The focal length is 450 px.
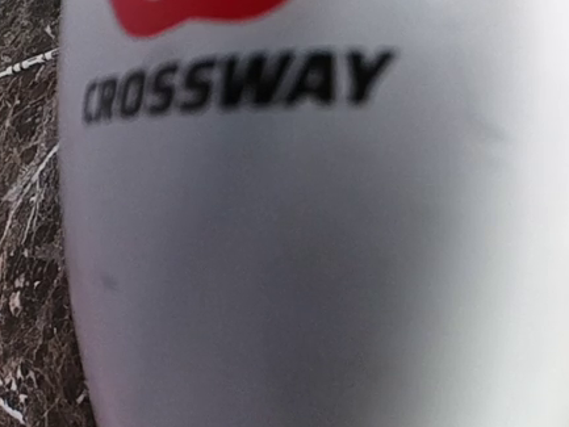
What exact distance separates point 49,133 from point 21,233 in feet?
0.26

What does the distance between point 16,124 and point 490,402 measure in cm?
37.9

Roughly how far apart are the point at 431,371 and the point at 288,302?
0.02 m

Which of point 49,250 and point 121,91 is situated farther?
point 49,250

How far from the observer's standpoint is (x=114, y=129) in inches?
1.91

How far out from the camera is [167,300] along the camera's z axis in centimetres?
4.8

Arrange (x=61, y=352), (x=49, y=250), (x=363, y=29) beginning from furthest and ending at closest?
(x=49, y=250)
(x=61, y=352)
(x=363, y=29)

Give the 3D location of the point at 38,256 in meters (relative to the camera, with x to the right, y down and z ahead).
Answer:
(-0.167, 0.029, 0.275)

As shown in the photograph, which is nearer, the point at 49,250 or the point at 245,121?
the point at 245,121

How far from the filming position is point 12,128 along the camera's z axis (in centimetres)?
31.9

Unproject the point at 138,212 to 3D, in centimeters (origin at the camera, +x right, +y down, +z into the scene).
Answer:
(-1.6, 0.0, 4.8)

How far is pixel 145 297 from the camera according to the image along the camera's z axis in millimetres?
49

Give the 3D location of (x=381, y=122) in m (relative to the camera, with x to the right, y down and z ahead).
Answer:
(0.009, -0.009, 0.042)

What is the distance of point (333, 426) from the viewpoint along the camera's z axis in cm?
4.4

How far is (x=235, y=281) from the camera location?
45mm

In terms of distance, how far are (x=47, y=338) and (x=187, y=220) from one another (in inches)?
10.39

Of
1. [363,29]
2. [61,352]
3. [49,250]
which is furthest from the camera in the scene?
[49,250]

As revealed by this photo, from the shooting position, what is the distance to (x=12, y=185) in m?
0.30

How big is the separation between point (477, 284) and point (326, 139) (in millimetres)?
21

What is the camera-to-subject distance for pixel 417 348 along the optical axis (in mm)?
43

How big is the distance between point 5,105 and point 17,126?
3.4 cm

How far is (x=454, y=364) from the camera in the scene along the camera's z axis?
42 millimetres

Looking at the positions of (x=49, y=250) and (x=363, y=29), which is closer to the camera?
(x=363, y=29)
